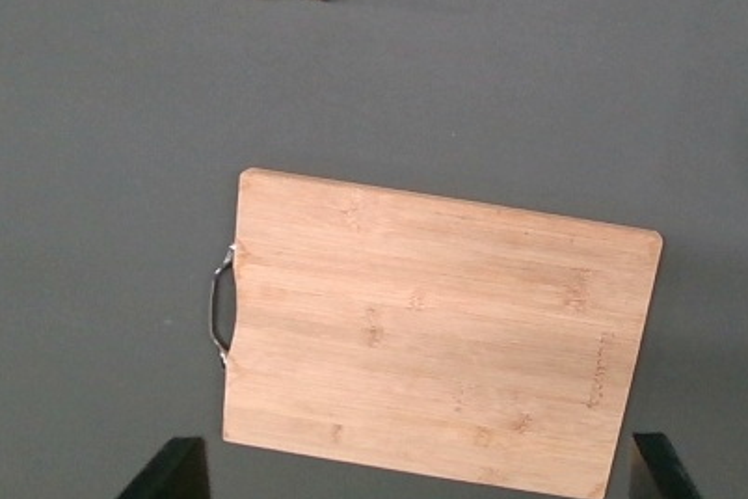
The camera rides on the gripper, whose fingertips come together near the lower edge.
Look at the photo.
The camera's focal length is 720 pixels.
(1) What's the fingertip-to-target distance if the target is the wooden cutting board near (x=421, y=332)? Give it in cm. Spell it out.
Solution: forty-two centimetres
